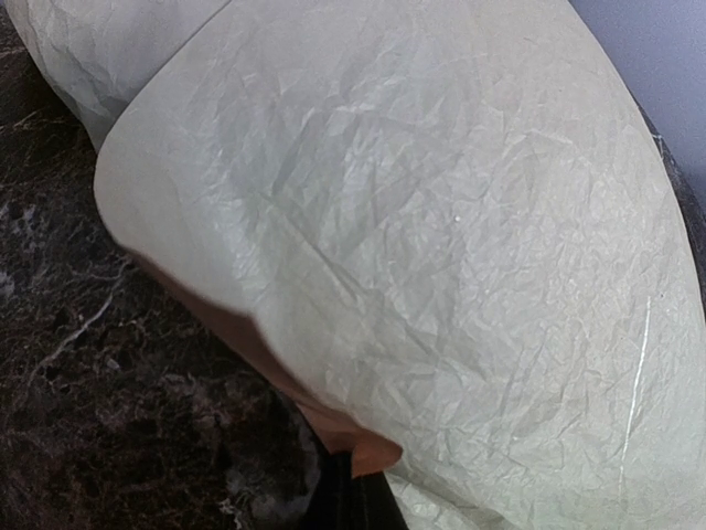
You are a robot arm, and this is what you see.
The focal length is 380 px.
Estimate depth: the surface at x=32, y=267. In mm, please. 83
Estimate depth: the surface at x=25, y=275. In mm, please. 81
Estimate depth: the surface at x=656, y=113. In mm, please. 438
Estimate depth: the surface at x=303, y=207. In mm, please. 124
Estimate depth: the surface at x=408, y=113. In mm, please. 154
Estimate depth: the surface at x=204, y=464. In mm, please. 85
